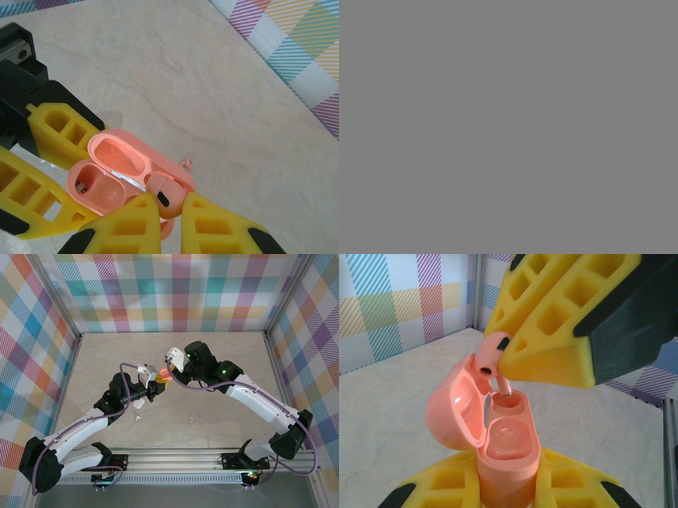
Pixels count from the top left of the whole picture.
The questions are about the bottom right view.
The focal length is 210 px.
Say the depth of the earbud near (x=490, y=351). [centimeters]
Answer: 8.4
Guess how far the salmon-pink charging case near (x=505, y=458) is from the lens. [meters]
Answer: 0.066
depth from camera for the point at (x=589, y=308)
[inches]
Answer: 2.4
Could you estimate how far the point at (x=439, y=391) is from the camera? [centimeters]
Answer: 6.3
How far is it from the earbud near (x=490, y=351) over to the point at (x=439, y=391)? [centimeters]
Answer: 2.9
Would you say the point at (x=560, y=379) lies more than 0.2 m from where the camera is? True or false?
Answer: False
